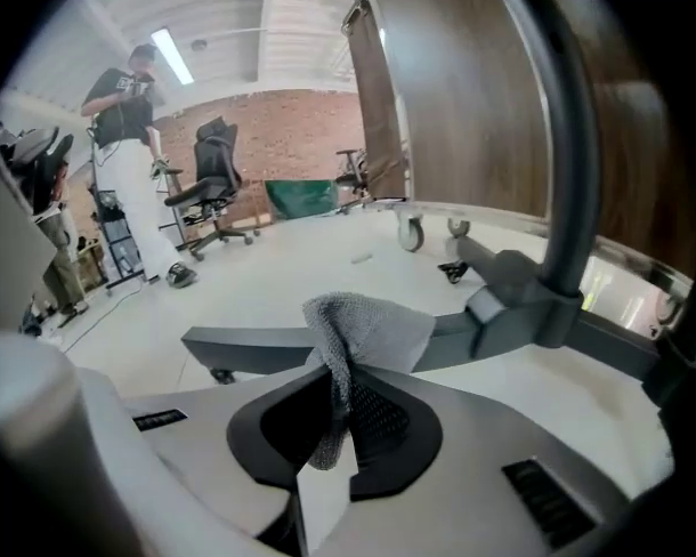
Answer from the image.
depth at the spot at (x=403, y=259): 68.0 cm
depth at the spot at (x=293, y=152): 308.0 cm
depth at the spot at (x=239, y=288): 62.1 cm
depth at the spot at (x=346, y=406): 9.4 cm
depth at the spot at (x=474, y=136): 29.9 cm
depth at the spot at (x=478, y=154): 31.3 cm
